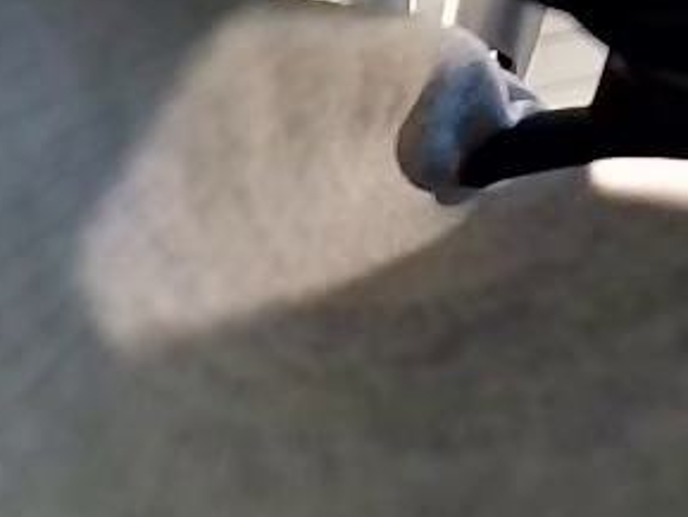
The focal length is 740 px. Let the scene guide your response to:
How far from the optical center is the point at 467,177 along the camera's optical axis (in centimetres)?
8.8

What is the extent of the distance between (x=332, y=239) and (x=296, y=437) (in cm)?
2.5

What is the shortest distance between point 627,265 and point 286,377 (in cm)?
2.6

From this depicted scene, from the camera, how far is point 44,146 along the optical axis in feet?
0.21

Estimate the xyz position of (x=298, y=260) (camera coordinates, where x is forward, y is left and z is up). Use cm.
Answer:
(6.8, 0.4, 0.0)

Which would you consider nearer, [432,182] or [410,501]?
[410,501]

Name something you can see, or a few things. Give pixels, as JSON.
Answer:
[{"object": "cloth", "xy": [282, 480]}]

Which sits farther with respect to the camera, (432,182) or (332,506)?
(432,182)

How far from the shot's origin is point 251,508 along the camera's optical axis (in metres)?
0.05

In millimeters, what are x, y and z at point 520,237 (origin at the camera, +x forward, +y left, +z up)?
(66, -16, 2)

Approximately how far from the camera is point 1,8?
0.219ft

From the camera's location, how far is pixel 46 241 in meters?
0.06

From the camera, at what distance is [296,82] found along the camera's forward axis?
0.262ft

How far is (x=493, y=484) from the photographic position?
0.144ft

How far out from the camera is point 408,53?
9.0 cm

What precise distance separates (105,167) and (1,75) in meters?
0.01
